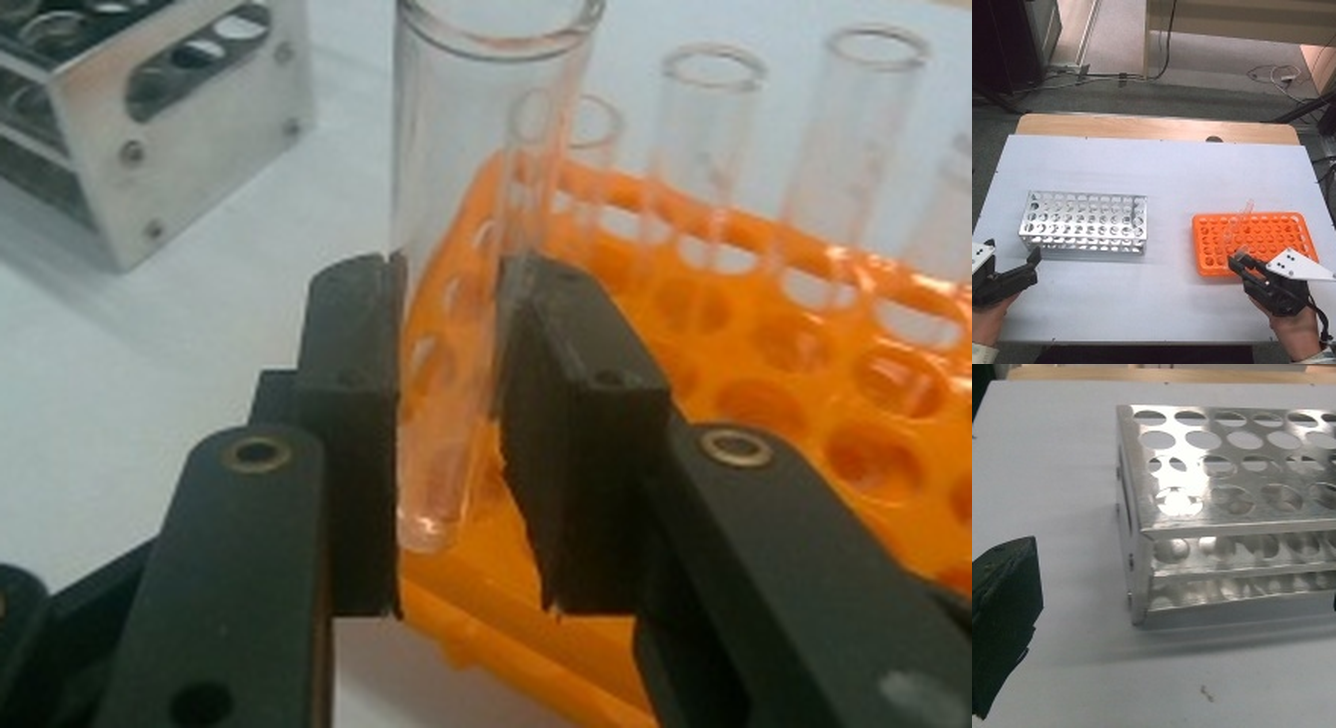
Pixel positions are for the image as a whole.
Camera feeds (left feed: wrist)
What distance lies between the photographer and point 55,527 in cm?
20.1

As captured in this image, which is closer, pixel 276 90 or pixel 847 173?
pixel 847 173

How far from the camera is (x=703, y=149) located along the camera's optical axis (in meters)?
0.146

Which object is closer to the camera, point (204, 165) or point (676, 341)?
point (676, 341)

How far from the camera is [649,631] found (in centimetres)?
8.2

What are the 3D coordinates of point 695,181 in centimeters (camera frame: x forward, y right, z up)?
(15.3, 3.7, 3.3)

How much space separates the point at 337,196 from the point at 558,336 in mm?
218

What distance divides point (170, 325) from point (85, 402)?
1.36 inches

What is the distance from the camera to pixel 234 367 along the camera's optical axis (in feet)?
0.778

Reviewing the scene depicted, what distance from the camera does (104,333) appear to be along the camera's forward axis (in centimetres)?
24.2

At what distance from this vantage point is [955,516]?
167 millimetres

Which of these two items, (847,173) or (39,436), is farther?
(39,436)

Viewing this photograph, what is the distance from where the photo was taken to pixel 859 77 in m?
0.140

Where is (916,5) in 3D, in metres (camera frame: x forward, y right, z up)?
(0.389, 0.192, 0.161)

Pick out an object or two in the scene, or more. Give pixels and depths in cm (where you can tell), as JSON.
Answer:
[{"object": "orange rack", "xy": [955, 451], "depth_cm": 17.3}, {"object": "glass tube", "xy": [466, 223]}]

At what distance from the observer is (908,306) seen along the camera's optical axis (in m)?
0.197

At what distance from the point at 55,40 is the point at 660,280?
0.175m
